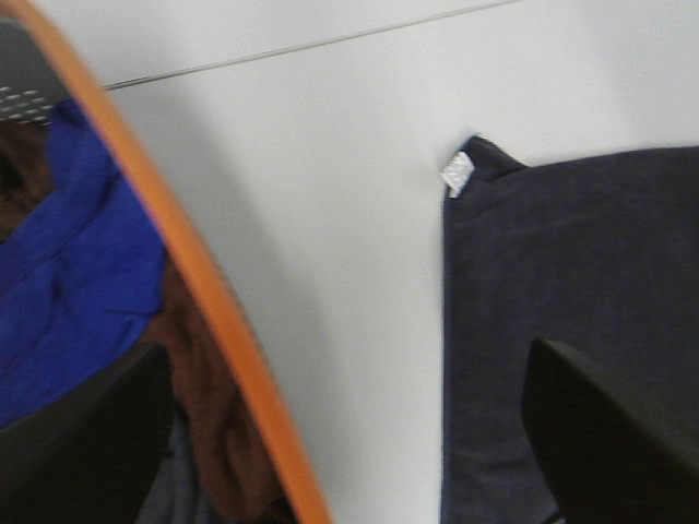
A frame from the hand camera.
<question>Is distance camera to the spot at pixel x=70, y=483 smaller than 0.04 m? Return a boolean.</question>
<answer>false</answer>
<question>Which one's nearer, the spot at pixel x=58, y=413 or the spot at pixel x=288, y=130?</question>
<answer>spot at pixel x=58, y=413</answer>
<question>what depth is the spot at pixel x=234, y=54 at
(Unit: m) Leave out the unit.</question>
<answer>0.448</answer>
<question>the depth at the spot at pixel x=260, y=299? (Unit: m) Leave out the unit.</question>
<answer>0.417</answer>
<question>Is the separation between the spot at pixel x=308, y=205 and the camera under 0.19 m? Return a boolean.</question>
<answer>false</answer>
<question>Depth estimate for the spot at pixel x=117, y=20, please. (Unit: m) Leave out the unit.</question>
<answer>0.447</answer>
